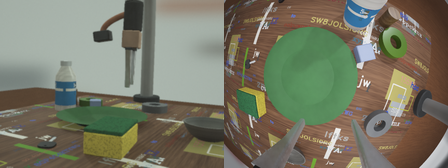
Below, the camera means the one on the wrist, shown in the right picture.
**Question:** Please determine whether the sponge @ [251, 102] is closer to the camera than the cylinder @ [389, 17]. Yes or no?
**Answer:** No.

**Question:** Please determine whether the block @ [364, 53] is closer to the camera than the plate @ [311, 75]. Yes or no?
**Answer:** Yes.

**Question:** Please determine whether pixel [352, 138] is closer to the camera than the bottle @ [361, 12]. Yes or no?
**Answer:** No.

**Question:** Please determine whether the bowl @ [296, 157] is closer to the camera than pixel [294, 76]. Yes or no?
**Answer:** No.

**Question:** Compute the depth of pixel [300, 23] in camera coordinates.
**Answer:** ~6.3 inches.

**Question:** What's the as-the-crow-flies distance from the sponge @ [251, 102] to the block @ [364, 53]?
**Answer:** ~10.3 inches.

